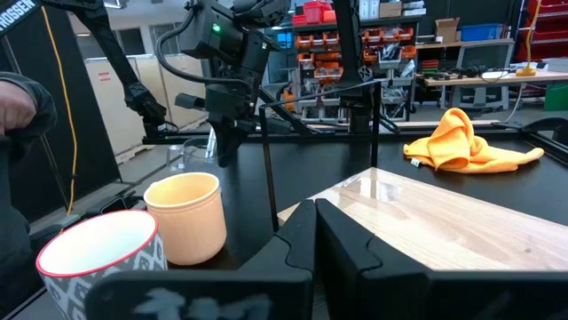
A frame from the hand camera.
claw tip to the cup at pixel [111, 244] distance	0.213 m
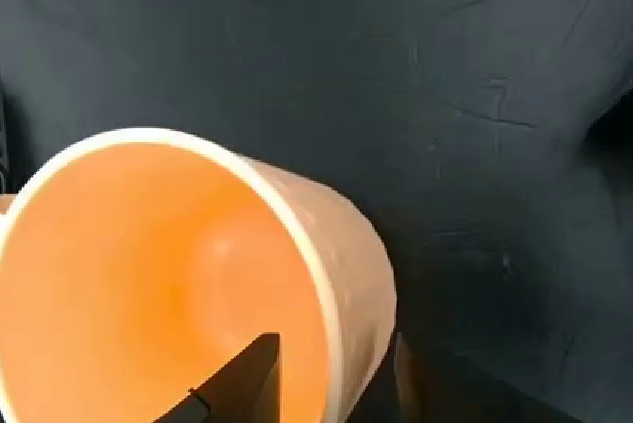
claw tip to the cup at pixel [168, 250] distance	0.070 m
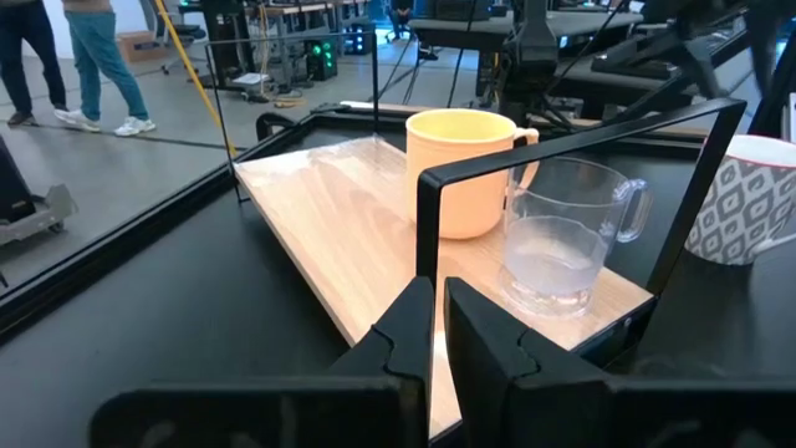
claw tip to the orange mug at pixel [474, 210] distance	0.222 m
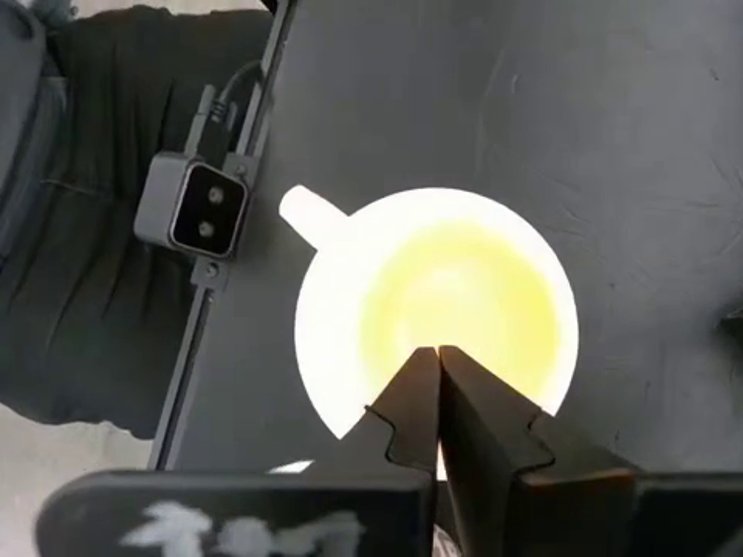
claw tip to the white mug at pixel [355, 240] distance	0.062 m
